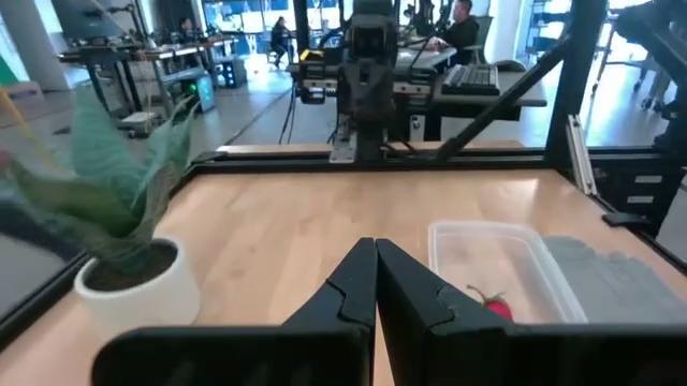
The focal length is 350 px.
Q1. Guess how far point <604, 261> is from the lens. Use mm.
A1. It's about 395 mm away.

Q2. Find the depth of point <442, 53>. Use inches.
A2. About 48.3 in.

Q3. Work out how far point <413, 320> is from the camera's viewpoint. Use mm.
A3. 66 mm, roughly.

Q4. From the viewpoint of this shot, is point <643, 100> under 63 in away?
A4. no

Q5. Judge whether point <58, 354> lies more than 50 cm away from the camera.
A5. no

